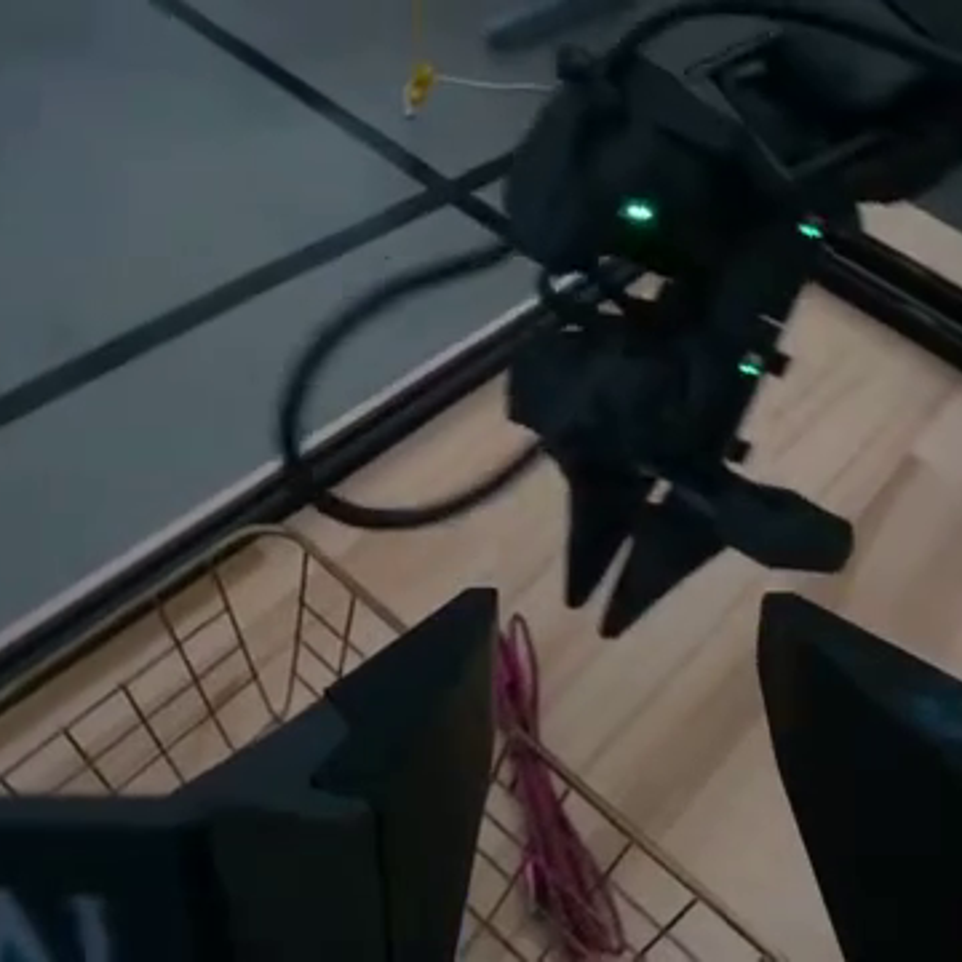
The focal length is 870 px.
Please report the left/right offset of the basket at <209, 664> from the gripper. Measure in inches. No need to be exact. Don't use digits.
eight inches left

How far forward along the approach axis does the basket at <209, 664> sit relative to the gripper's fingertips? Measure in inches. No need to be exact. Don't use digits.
twelve inches

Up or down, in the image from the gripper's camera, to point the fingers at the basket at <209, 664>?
down

